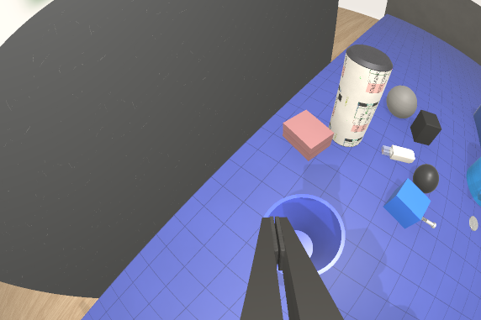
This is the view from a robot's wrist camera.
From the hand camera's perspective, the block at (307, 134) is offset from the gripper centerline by 0.013m up.
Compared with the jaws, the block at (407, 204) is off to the right.
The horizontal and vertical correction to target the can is 0.101m right and 0.070m up.
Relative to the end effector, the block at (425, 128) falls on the right.
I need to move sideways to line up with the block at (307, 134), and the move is 0.058m right.
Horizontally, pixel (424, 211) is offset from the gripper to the right.
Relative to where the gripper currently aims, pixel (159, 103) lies 0.225m left and 0.047m up.
